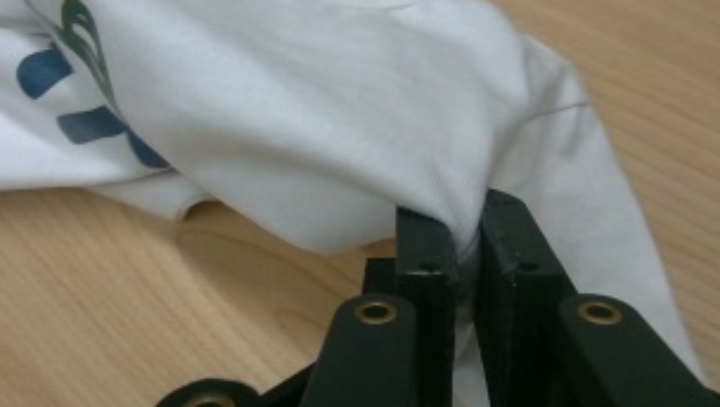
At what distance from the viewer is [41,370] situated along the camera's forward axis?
13.5cm

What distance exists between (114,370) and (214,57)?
3.21 inches

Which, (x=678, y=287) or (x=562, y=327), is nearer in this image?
(x=562, y=327)

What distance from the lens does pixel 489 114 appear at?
109 millimetres

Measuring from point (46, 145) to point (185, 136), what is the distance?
0.058 m

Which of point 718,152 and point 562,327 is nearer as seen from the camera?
point 562,327

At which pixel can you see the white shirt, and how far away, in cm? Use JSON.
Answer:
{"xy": [266, 91], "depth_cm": 9.9}

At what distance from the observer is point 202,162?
4.27 inches

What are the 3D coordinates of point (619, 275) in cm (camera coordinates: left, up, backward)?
(-6.2, -1.7, -11.8)

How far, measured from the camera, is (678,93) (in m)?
0.163

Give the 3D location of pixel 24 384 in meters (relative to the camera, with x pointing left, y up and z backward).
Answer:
(0.081, -0.044, -0.133)

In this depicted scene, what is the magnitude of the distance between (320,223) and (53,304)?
0.087m

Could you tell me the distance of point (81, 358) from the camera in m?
0.135

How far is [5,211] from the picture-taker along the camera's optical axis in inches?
6.33

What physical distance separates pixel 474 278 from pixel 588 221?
5.6 centimetres

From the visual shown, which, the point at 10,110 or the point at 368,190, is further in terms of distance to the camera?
the point at 10,110

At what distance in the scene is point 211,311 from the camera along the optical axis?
138 millimetres

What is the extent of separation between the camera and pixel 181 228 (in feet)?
0.500
